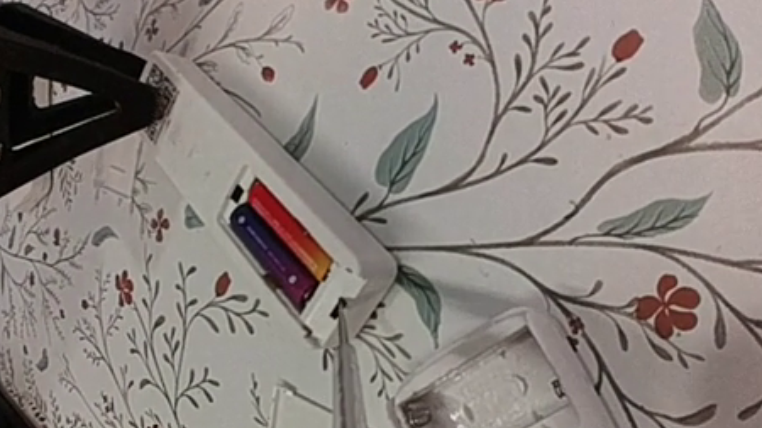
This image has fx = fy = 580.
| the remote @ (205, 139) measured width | 3.6 cm |
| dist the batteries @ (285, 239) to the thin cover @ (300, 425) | 6.8 cm |
